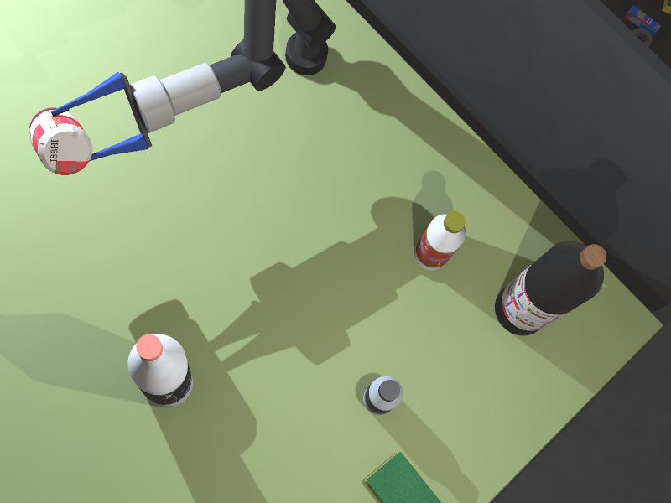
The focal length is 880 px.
Operator: Find the distance between the point at (522, 304) and the camera. (Unit: m) Just the number.
Robot: 1.30
Operator: Estimate the camera's range to the jar near (59, 142). (Unit: m) Just the number.
Robot: 1.13
Operator: Could you estimate how far the point at (468, 60) is from the camera (m)? Just the number.
Robot: 1.63
Operator: what depth is the bottle near (160, 370) at
(Unit: m) Just the number.
Robot: 1.11
Operator: How much is the distance from the point at (660, 230) to the jar near (59, 142) (m)? Just the number.
Robot: 1.00
Operator: What distance separates the point at (585, 202) from the camera (m)? Just the number.
Robot: 1.64
